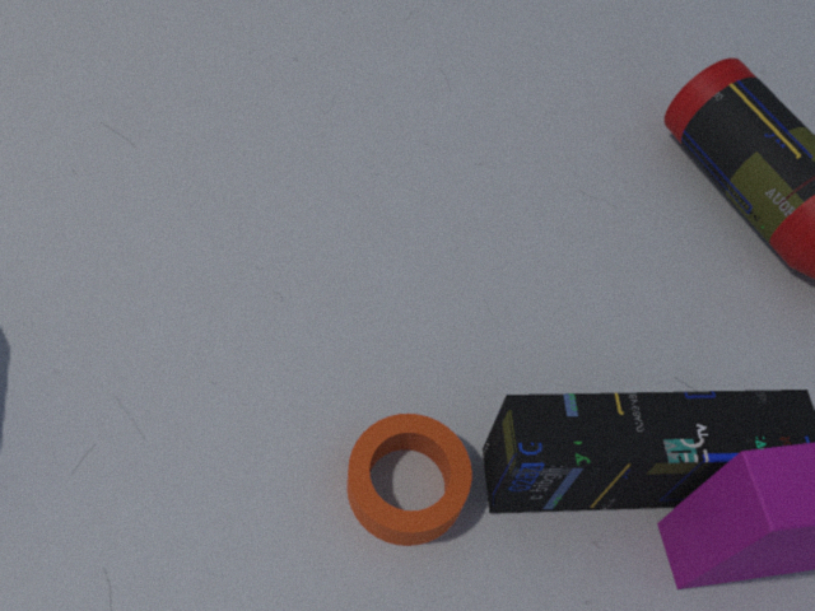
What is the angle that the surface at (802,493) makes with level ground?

about 0°

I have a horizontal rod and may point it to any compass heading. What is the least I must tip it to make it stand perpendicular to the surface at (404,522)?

about 90°

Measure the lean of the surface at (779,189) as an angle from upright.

about 36°

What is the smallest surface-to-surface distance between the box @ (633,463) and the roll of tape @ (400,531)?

about 0.9 centimetres

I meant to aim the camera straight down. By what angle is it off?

about 32°

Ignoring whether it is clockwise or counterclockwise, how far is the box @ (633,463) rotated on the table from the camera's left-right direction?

about 3°

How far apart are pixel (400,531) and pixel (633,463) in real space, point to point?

about 9.0 centimetres

